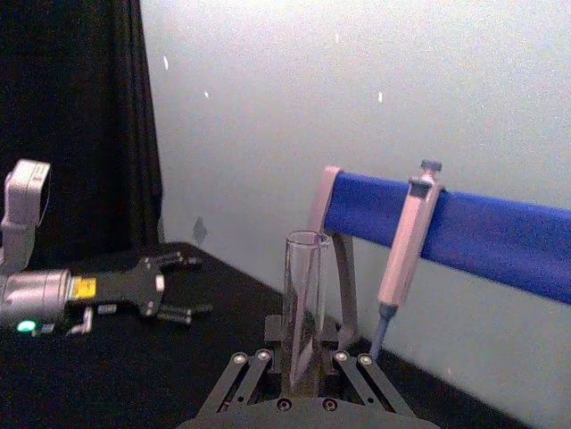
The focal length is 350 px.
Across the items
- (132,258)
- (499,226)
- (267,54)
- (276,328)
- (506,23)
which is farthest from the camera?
(132,258)

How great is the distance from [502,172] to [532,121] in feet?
0.186

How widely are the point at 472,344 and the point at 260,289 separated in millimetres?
385

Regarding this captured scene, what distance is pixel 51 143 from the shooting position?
2.798 ft

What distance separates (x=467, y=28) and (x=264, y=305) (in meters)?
0.507

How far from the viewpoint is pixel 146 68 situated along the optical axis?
36.74 inches

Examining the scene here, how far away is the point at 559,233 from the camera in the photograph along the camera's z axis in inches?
10.27

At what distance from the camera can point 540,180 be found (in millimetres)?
360

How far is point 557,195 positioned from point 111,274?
18.99 inches

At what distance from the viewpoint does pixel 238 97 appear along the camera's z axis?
27.28 inches

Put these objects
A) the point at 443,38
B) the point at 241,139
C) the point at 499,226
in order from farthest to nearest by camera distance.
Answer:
the point at 241,139 → the point at 443,38 → the point at 499,226

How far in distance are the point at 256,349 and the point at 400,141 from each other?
14.04 inches

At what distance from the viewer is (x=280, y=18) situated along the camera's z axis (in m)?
0.580

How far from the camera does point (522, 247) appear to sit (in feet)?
0.908

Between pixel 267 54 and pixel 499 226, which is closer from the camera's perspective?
pixel 499 226

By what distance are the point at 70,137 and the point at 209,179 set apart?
15.16 inches

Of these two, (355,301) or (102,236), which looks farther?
(102,236)

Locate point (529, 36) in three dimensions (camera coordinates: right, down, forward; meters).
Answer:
(0.246, -0.178, 0.348)

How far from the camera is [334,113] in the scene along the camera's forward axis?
53.4 cm

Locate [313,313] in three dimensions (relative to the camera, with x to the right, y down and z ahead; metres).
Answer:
(0.011, 0.037, 0.133)

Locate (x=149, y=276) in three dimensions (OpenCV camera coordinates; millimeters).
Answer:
(-157, 72, 409)

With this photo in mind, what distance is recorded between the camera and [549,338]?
14.87 inches
